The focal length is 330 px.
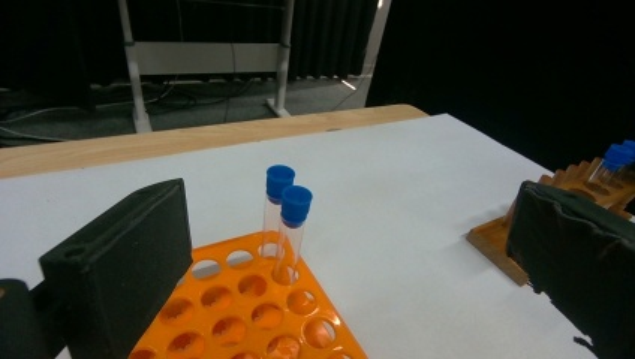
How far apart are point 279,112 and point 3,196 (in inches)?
65.37

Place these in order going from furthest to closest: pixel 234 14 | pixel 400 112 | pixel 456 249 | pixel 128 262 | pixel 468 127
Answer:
pixel 234 14
pixel 400 112
pixel 468 127
pixel 456 249
pixel 128 262

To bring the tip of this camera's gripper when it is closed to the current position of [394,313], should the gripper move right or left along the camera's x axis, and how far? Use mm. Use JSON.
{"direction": "right", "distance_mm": 52}

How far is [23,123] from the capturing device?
1474 millimetres

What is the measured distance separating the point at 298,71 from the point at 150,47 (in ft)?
3.762

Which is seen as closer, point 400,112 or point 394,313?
point 394,313

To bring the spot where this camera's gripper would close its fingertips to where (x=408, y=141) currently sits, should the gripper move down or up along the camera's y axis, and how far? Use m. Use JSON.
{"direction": "up", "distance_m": 0.069}

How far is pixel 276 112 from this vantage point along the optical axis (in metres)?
1.923

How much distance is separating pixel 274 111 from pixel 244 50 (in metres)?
0.386

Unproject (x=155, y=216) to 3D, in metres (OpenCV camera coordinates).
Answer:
(-0.036, 0.008, 0.072)

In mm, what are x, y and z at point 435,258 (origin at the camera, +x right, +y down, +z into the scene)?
(114, 76, 315)

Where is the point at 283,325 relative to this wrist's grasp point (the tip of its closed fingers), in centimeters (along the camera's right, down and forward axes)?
(-2.9, 7.5, 7.1)

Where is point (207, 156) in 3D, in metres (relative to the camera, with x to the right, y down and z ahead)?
(-0.134, -0.029, 0.395)

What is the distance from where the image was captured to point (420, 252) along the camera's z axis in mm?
318

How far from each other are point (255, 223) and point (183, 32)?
1849 millimetres

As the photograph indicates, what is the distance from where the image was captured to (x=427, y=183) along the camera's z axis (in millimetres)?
424

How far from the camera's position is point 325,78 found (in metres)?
2.620

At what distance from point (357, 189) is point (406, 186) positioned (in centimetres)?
6.8

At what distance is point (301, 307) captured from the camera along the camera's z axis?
201 mm

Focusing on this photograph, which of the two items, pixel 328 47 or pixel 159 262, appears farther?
pixel 328 47

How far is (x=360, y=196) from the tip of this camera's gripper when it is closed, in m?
0.267

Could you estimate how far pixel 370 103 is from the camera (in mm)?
1647

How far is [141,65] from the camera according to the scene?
1498 mm

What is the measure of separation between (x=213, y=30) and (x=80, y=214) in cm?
188.9

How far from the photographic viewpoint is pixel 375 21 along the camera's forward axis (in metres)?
2.613

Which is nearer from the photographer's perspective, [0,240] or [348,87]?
[0,240]

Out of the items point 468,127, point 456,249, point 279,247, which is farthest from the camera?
point 468,127
